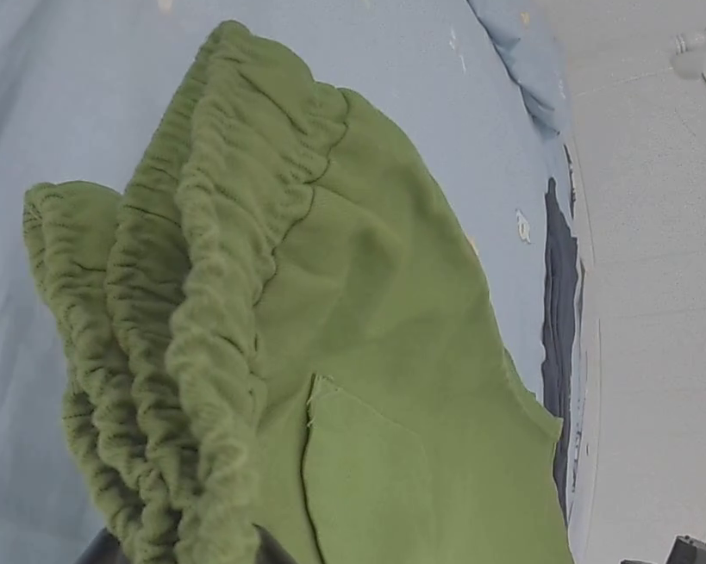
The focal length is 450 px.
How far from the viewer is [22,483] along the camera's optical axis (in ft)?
0.270

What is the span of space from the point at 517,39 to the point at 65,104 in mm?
797

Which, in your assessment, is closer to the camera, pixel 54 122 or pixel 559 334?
pixel 54 122

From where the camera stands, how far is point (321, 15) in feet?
0.791

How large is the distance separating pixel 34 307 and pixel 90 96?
67 mm

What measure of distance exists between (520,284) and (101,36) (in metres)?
0.507

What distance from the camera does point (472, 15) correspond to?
637mm

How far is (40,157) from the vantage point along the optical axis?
0.096 metres

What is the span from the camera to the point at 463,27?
0.554 m

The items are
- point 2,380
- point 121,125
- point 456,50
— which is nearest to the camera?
point 2,380

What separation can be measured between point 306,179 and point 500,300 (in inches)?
14.96

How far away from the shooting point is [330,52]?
0.241 metres

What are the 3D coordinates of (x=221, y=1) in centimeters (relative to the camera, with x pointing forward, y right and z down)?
(16.9, -4.8, -12.2)

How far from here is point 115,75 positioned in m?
0.119

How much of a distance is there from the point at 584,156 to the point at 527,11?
57.4 centimetres

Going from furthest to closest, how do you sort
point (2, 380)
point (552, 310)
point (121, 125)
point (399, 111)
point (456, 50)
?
point (552, 310), point (456, 50), point (399, 111), point (121, 125), point (2, 380)

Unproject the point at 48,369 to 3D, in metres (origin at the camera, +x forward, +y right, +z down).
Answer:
(0.093, -0.075, 0.023)

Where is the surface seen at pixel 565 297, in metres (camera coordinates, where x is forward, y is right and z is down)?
(0.761, 0.356, 0.024)

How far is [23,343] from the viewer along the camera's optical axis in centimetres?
8.8

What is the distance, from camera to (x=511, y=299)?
0.492 m

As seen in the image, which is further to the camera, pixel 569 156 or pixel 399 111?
pixel 569 156

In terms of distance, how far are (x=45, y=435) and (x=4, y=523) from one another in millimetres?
25

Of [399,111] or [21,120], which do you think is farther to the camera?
[399,111]
